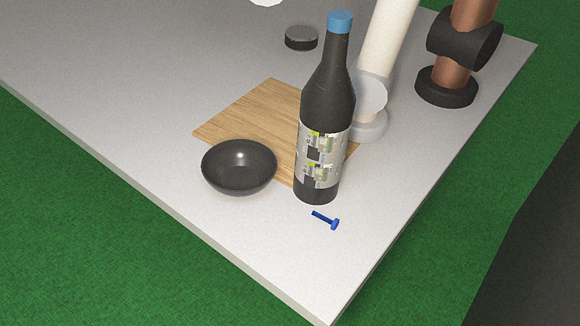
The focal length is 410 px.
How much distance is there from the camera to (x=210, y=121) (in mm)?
806

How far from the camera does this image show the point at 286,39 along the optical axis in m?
1.03

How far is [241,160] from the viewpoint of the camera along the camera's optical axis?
0.72m

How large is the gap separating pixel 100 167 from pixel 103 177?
60 millimetres

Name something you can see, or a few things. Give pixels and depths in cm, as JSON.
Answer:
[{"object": "bottle", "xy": [325, 117], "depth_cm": 54.4}, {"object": "bolt", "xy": [327, 220], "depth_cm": 63.0}, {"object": "can", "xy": [301, 38], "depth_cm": 100.7}, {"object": "bowl", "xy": [239, 167], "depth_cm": 71.3}]

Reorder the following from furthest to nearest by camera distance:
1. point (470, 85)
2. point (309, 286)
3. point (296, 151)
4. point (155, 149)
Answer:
point (470, 85)
point (155, 149)
point (296, 151)
point (309, 286)

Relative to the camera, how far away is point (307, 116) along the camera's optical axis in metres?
0.56

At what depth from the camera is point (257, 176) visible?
69.9cm

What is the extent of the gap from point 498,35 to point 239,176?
584 millimetres

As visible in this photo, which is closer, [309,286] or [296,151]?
[309,286]

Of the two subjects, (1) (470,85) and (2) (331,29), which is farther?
(1) (470,85)

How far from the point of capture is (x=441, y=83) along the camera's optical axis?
882 millimetres

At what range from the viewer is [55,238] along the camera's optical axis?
1.30 metres

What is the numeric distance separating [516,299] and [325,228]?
309 mm

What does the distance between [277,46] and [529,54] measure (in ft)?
2.19

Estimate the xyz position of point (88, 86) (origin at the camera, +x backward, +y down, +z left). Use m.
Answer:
(-0.869, -0.160, 0.425)

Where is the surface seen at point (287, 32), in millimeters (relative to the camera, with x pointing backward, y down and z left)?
(-1028, -327, 6)

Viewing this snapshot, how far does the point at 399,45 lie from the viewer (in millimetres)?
671
